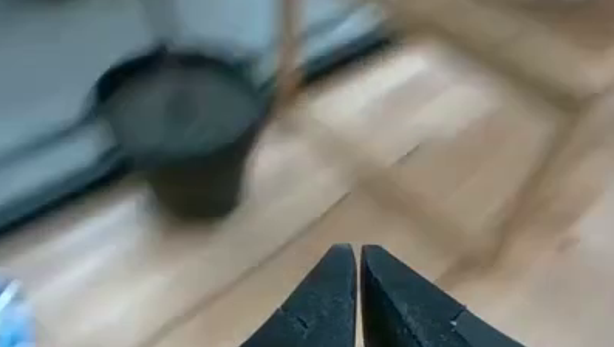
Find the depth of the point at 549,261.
The depth is 38.4 centimetres.
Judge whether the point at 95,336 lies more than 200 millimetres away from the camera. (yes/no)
yes
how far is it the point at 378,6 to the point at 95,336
I'd say 28.4 centimetres.
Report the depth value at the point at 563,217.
The point at 563,217 sits about 41.6 centimetres away.
